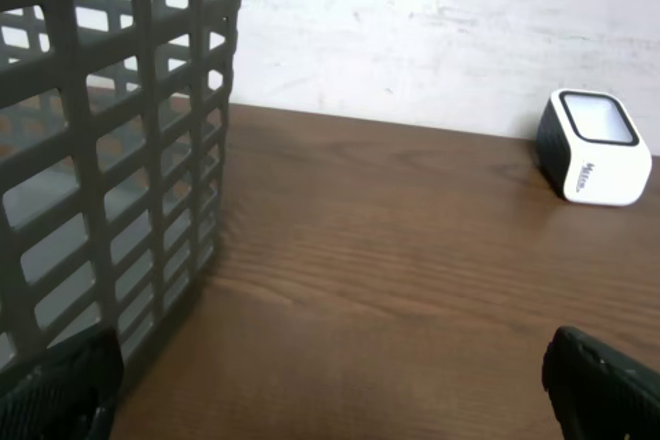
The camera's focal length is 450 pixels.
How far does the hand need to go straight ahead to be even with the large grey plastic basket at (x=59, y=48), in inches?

2.2 inches

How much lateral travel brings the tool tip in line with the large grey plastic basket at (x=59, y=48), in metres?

0.073 metres left

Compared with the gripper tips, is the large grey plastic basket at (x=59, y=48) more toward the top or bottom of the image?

top

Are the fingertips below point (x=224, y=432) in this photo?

no

